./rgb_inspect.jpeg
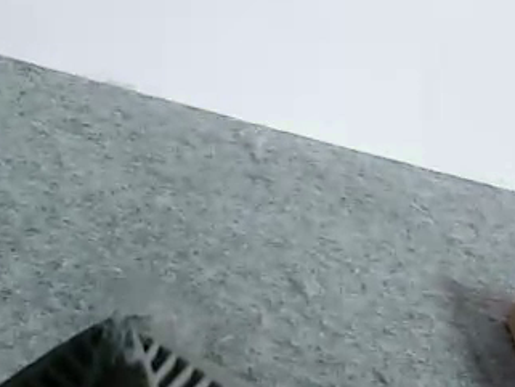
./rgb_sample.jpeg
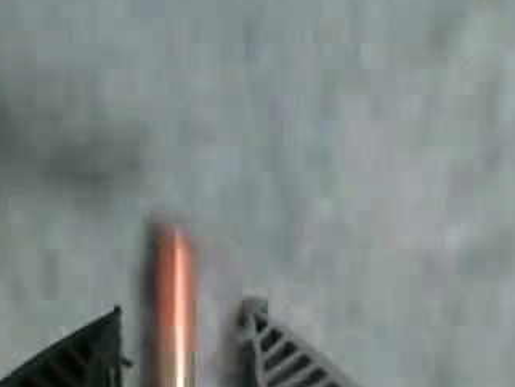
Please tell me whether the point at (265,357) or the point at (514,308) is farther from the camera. The point at (514,308).
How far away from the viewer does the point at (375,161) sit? ~17.0 cm.
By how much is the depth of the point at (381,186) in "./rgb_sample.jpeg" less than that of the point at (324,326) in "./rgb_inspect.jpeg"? 16.8 cm.
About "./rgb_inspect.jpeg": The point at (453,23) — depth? ~46.6 cm.
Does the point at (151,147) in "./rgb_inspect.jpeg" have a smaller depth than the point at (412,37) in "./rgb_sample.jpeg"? No.
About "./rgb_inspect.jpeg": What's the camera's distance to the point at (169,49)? ~44.9 cm.
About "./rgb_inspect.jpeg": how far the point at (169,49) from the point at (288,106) ~8.8 cm.
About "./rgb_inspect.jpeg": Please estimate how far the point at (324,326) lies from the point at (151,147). ~14.7 cm.
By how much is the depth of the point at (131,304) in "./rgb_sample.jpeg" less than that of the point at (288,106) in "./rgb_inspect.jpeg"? 31.3 cm.
